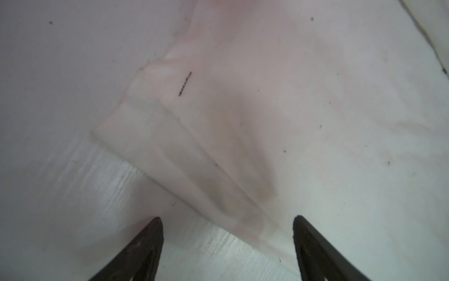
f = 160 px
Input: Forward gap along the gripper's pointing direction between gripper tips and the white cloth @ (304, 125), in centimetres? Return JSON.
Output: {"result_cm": 4.7}
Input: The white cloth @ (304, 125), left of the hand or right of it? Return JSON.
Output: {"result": "right"}
